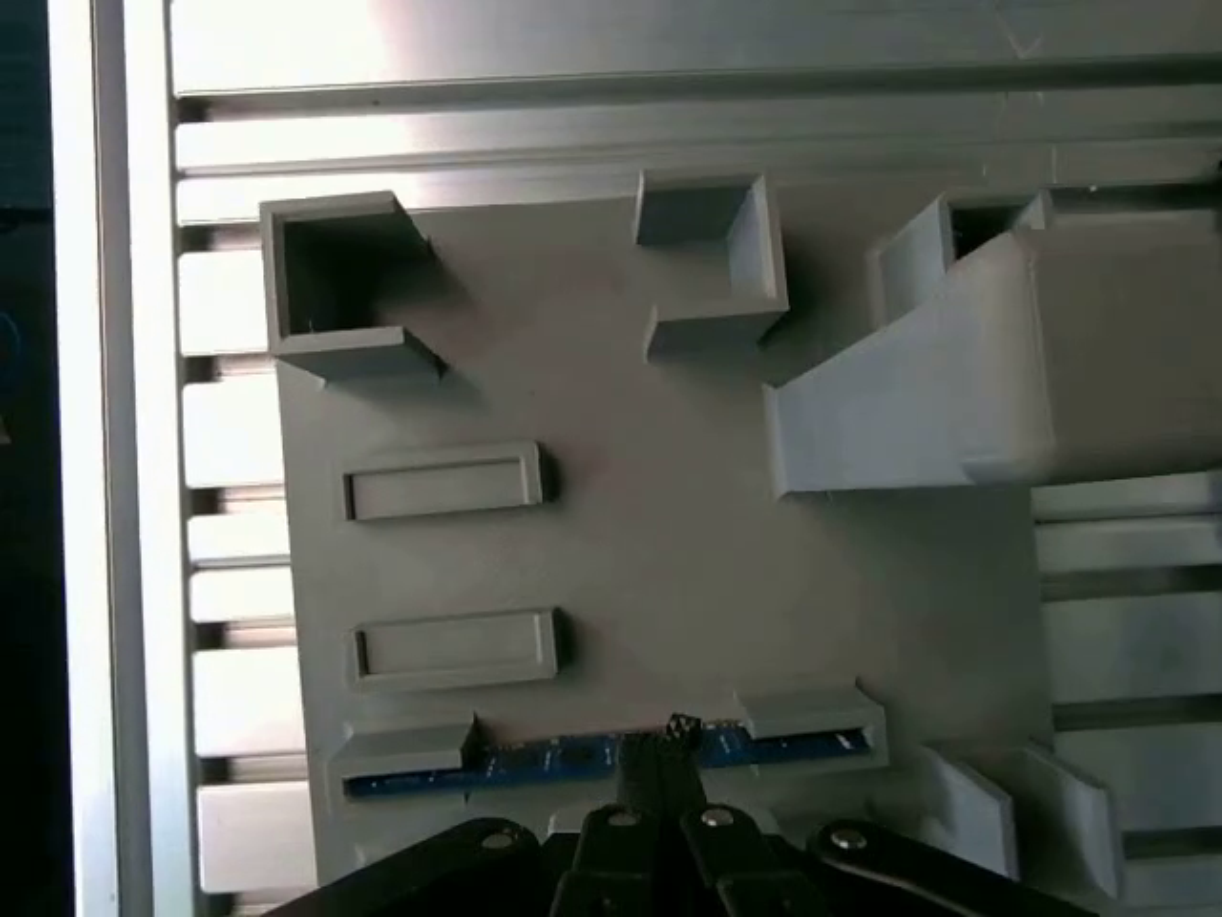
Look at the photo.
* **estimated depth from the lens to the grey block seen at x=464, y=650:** 20.7 cm.
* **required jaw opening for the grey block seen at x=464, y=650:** 1.9 cm.
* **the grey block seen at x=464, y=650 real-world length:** 5.5 cm.
